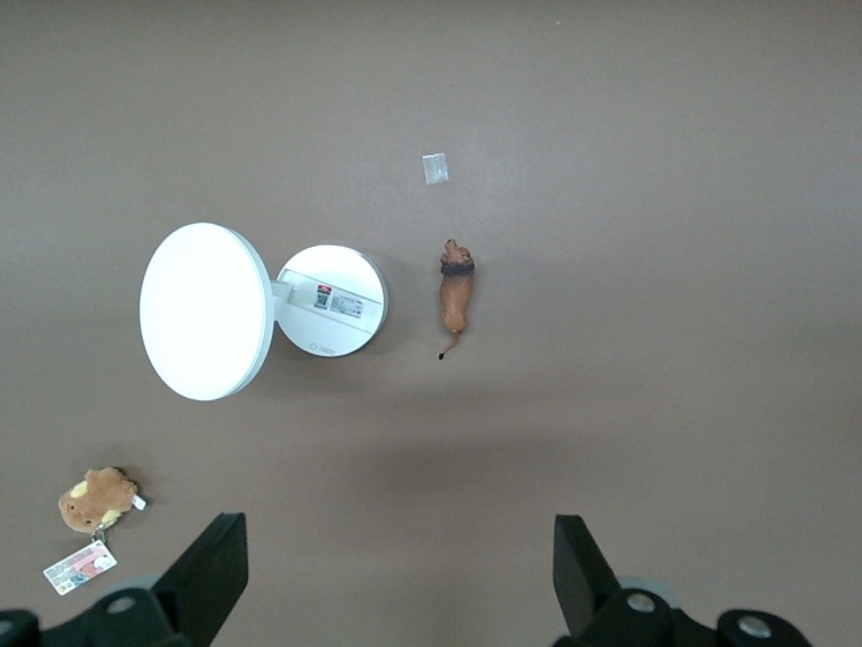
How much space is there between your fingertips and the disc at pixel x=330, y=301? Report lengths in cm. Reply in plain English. 41.0 centimetres away.
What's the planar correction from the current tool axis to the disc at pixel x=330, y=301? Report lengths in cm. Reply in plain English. It's 10.1 centimetres to the left and 5.8 centimetres up in the gripper's frame.
